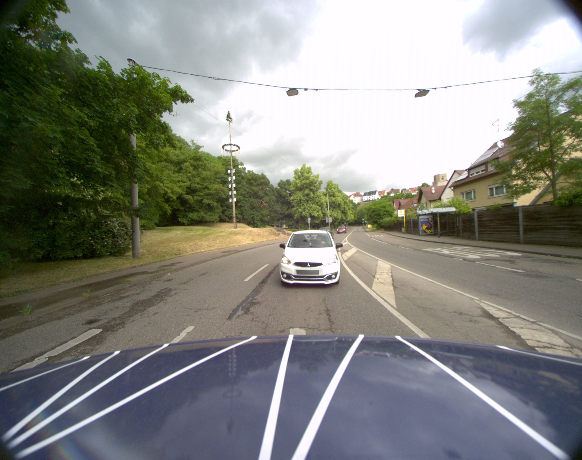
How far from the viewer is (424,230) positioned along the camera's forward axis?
22.4 meters

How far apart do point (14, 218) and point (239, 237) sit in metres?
17.9

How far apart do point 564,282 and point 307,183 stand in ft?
133

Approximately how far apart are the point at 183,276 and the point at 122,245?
5.85 meters

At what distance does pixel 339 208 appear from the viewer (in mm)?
60656

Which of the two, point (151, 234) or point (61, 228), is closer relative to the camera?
point (61, 228)

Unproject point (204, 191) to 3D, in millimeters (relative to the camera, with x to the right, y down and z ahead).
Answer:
(-15640, -6971, 37783)

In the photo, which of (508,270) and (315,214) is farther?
(315,214)

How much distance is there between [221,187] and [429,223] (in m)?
33.8

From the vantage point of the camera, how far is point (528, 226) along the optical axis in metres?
10.9

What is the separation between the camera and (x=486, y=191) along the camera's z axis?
2508cm

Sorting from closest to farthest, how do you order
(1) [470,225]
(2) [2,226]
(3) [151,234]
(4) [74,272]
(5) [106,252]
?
(2) [2,226], (4) [74,272], (5) [106,252], (1) [470,225], (3) [151,234]

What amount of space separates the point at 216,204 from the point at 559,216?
3875 cm

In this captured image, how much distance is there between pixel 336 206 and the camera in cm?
5882

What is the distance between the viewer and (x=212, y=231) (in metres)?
27.8

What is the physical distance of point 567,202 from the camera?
918 centimetres

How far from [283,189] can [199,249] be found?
174ft

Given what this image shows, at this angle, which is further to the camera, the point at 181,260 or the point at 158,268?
the point at 181,260

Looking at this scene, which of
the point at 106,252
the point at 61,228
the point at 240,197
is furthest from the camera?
the point at 240,197

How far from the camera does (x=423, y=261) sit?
942 cm

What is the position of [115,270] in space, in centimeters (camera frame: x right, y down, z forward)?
(-712, 164, 844)

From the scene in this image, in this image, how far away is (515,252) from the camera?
9.71 metres

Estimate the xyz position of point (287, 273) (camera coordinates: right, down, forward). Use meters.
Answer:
(-0.10, 1.10, 5.27)
